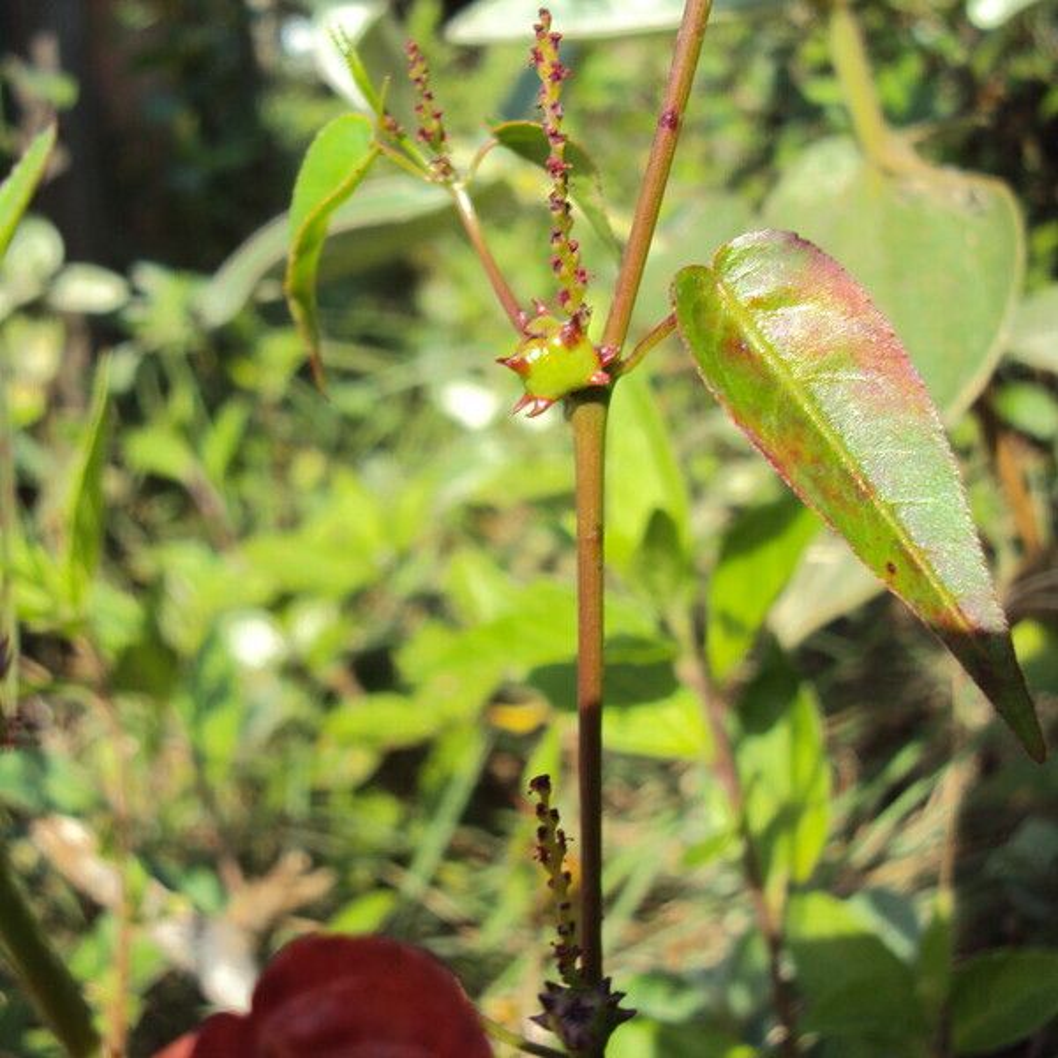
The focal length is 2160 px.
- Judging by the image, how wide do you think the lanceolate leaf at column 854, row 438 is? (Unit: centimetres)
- around 1.0 centimetres
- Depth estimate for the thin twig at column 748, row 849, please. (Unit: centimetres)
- around 21.1 centimetres
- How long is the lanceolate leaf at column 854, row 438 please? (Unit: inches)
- around 1.5 inches
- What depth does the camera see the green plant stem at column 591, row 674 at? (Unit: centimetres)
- around 14.6 centimetres
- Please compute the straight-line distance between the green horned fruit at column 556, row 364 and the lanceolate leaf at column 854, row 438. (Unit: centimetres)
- around 2.0 centimetres
